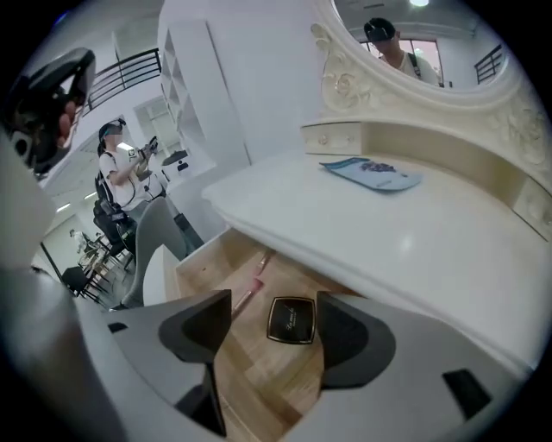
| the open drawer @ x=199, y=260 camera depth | 23 centimetres |
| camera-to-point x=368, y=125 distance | 20 centimetres |
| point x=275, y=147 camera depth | 65 centimetres |
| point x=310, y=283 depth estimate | 21 centimetres |
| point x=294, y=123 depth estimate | 47 centimetres |
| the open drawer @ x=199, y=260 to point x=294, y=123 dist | 61 centimetres |
